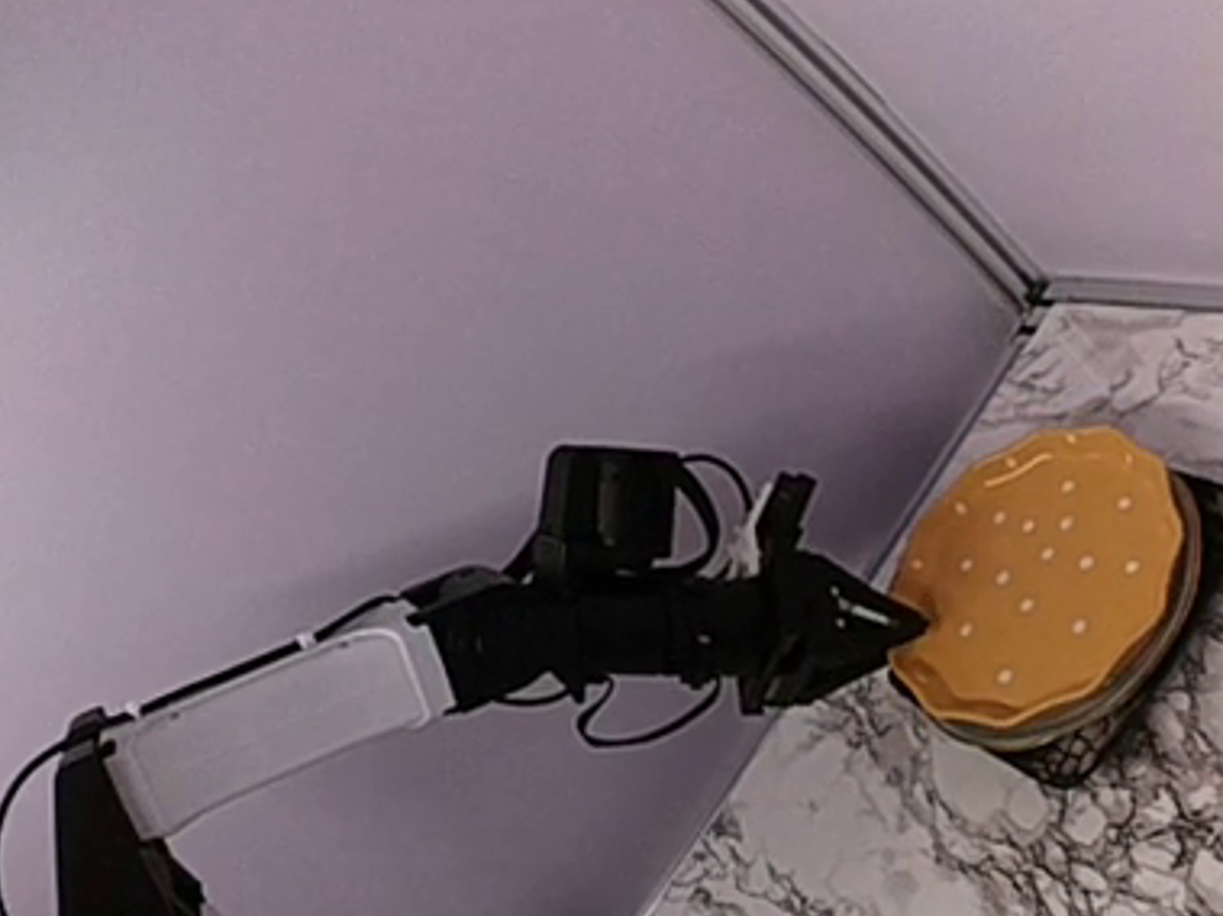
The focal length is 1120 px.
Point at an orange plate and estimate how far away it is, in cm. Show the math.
Pixel: (1040, 566)
Edges: (917, 696), (1156, 456)
Size in pixels = sqrt((1156 - 917)**2 + (696 - 456)**2) = 339 px
True size ~ 19.5 cm
Distance = focal length * true size / size in pixels = 1120 * 19.5 / 339 = 64.4 cm
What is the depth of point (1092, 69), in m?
0.595
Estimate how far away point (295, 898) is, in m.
0.760
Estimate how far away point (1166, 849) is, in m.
0.518
